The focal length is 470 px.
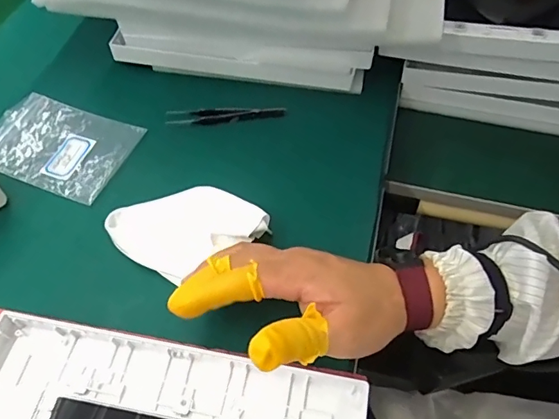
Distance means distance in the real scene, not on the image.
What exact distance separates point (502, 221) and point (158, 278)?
1.099 feet

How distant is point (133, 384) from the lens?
1.015 feet

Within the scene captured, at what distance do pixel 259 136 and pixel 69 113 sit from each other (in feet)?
0.61

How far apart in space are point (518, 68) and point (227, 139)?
11.16 inches

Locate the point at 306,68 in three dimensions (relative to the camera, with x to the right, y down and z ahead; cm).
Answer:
(2.6, -13.9, 46.9)

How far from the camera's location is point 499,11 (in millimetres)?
936

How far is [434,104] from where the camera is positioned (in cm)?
51.6

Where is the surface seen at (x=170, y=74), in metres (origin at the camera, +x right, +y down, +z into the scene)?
(-0.116, -0.144, 0.505)

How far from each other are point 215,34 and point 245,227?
0.668ft

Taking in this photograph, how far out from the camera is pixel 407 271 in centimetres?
31.8

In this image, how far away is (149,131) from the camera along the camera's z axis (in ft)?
1.47

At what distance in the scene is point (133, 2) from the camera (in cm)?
43.5

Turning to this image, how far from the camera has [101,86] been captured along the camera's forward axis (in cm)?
50.4

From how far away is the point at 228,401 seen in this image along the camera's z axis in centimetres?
30.4

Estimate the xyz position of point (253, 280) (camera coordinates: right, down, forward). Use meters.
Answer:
(-0.016, 0.043, 0.280)

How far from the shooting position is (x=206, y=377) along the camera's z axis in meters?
0.31

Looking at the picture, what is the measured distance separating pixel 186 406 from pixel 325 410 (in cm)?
9.0

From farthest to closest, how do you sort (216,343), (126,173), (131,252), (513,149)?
(513,149), (126,173), (131,252), (216,343)

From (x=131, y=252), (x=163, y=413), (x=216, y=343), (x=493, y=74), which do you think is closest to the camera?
(x=163, y=413)

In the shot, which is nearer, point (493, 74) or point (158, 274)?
point (158, 274)

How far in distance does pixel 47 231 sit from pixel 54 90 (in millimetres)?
184

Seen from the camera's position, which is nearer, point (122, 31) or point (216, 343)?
point (216, 343)

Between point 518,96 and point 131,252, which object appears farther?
point 518,96
